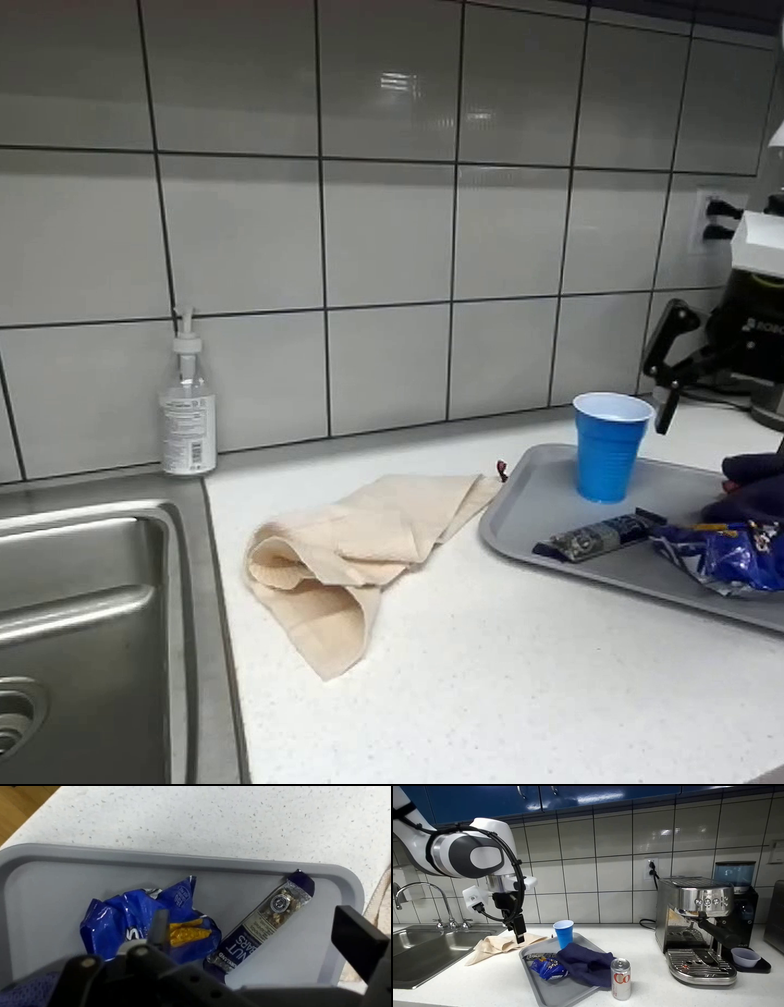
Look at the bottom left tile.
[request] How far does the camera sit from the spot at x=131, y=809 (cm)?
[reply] 29.1 centimeters.
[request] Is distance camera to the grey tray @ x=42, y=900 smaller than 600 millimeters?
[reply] Yes.
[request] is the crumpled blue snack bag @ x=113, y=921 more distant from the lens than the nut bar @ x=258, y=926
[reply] No.
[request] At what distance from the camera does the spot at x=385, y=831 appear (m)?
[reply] 0.347 meters.
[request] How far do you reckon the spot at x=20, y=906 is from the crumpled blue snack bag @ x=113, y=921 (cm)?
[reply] 10.4 centimeters.
